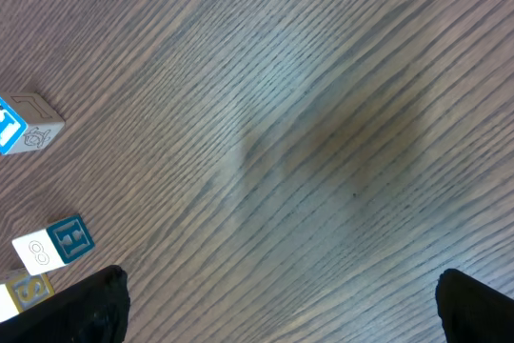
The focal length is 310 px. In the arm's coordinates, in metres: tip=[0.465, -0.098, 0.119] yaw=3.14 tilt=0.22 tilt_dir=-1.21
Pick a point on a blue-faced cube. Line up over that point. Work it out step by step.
Blue-faced cube: at (54, 246)
Going straight down, the gripper lands at: (304, 181)
Gap right in the picture ≈ -0.179 m
Gap up in the picture ≈ -0.046 m
Picture right, in the arm's axes = (cos(yaw), sin(yaw)) = (cos(3.14), sin(3.14)) = (-1.000, 0.002)
Picture up, in the arm's axes = (-sin(yaw), cos(yaw)) = (-0.002, -1.000)
Move = gap right × picture right + gap up × picture up = -0.179 × (-1.000, 0.002) + (-0.046) × (-0.002, -1.000) = (0.179, 0.046) m
Target = tip + move = (0.465, -0.098) + (0.179, 0.046) = (0.644, -0.052) m
Length of the move = √(0.179² + 0.046²) = 0.185 m
Lined up to begin with (within 0.02 m)? 0.185 ≥ 0.02, so no
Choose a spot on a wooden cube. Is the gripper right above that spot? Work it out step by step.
Wooden cube: at (18, 290)
Going straight down, the gripper lands at: (304, 181)
Gap right in the picture ≈ -0.222 m
Gap up in the picture ≈ -0.088 m
Picture right, in the arm's axes = (cos(yaw), sin(yaw)) = (cos(3.14), sin(3.14)) = (-1.000, 0.002)
Picture up, in the arm's axes = (-sin(yaw), cos(yaw)) = (-0.002, -1.000)
Move = gap right × picture right + gap up × picture up = -0.222 × (-1.000, 0.002) + (-0.088) × (-0.002, -1.000) = (0.222, 0.088) m
Target = tip + move = (0.465, -0.098) + (0.222, 0.088) = (0.687, -0.010) m
Length of the move = √(0.222² + 0.088²) = 0.239 m
Lined up (within 0.02 m)? 0.239 ≥ 0.02, so no
